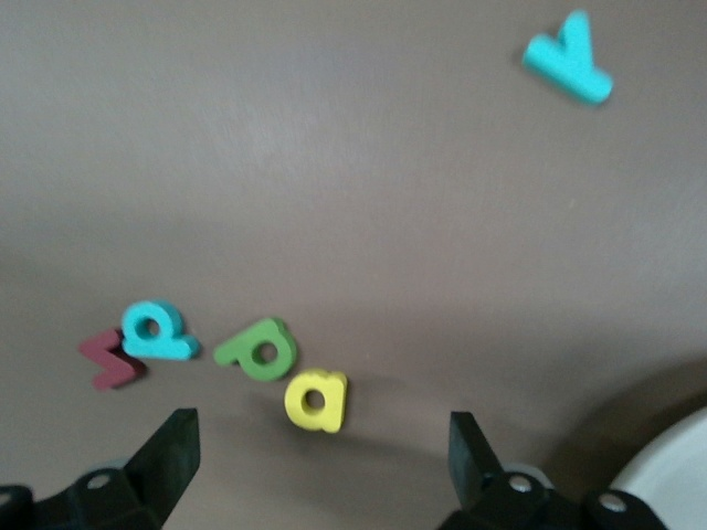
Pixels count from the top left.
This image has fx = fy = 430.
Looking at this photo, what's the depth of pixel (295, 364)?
around 18.9 centimeters
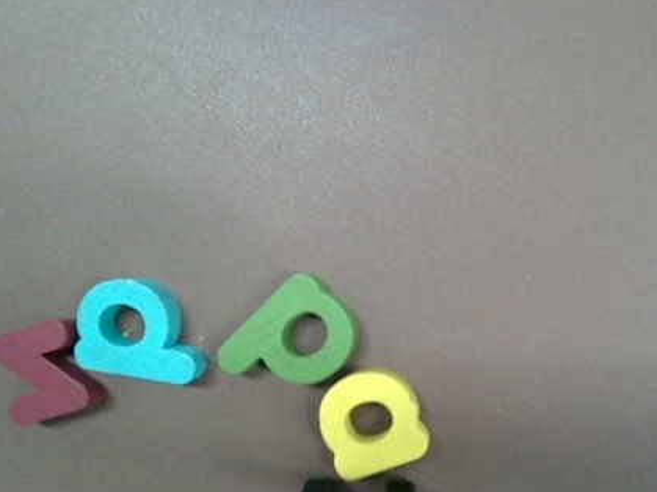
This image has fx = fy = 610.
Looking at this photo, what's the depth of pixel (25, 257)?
around 17.1 centimeters
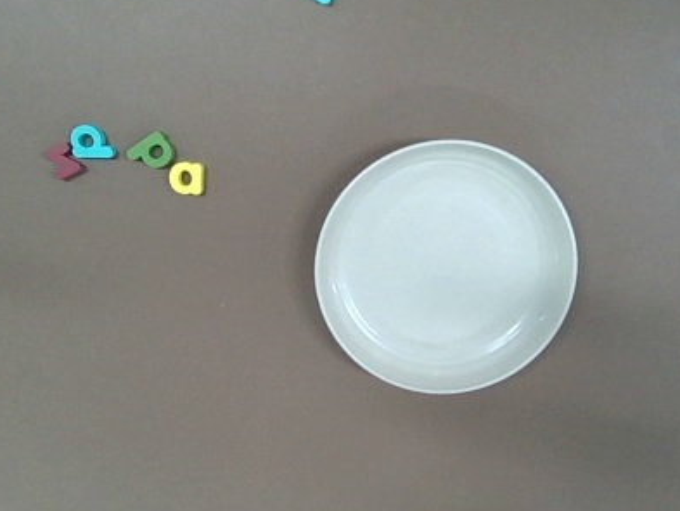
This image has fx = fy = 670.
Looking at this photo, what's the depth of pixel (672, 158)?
around 50.6 centimeters
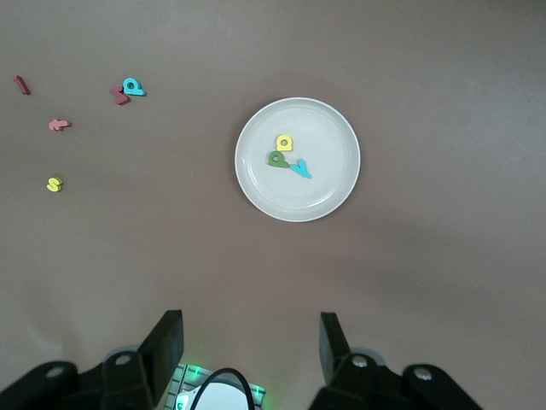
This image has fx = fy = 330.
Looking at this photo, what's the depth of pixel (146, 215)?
around 59.6 centimeters
